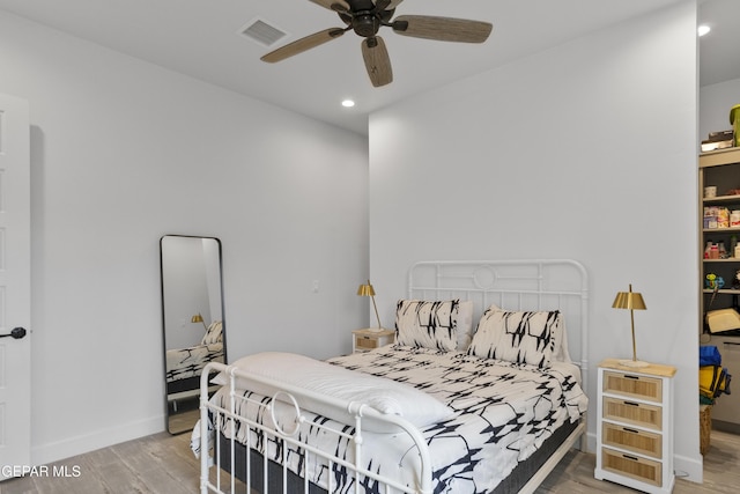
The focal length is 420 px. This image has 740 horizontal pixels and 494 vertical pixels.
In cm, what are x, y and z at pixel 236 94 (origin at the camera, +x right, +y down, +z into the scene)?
(-126, -143, 395)

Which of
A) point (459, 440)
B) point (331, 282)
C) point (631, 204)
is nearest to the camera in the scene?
point (459, 440)

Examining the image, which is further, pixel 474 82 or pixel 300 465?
pixel 474 82

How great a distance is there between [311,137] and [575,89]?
2.64m

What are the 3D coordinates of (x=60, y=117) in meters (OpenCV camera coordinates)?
(-2.14, -0.89, 2.90)

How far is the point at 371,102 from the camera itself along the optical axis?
13.7 ft

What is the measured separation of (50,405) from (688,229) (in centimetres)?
424

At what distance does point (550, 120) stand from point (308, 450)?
9.28ft

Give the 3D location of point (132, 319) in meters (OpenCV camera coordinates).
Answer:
(-1.81, 0.55, 3.20)

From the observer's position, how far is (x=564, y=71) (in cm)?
313

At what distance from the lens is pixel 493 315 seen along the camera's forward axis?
3.17 meters

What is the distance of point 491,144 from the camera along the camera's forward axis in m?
3.51

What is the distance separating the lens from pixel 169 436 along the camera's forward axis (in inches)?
127

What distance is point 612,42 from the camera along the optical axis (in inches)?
114

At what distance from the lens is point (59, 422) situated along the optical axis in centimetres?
282

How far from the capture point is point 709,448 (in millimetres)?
2883

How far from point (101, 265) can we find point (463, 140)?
304cm

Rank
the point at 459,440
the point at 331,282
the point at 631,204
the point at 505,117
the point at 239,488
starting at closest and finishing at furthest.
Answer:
the point at 459,440
the point at 239,488
the point at 631,204
the point at 505,117
the point at 331,282

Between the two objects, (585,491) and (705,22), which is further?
(705,22)

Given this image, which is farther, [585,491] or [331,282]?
[331,282]

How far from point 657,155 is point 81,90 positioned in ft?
13.0

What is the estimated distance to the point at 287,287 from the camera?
14.2 feet

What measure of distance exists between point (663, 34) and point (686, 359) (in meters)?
2.06
